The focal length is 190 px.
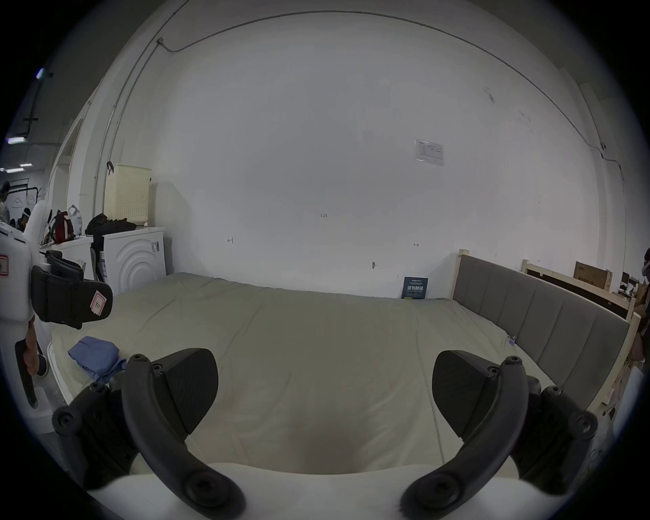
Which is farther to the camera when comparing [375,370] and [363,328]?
[363,328]

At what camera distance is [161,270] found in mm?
1138

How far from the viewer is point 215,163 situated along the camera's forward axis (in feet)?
3.71

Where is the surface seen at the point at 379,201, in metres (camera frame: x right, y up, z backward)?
(0.330, 0.360, -1.114)

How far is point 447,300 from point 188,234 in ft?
6.21

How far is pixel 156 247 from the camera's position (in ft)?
3.50

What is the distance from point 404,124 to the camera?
3.278 feet

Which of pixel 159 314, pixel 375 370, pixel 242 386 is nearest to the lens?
pixel 242 386

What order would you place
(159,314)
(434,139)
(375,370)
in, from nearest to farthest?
(375,370), (159,314), (434,139)

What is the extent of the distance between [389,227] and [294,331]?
0.83 metres

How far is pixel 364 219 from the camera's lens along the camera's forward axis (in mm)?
1140

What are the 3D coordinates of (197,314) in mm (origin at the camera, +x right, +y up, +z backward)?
(-549, -233, -688)

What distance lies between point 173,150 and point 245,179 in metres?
0.86

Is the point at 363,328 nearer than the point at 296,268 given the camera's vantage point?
Yes

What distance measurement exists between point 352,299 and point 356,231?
16.26 inches

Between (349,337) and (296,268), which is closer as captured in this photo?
(349,337)

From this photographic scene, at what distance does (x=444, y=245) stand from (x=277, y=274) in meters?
1.13

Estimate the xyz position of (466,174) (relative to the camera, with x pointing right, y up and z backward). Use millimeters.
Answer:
(985, 600, -1021)

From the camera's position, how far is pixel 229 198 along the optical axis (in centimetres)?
117.0

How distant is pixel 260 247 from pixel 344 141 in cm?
87.5

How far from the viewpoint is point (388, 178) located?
3.550 feet

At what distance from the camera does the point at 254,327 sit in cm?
67.5

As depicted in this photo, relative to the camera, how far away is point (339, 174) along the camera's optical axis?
1.10 meters
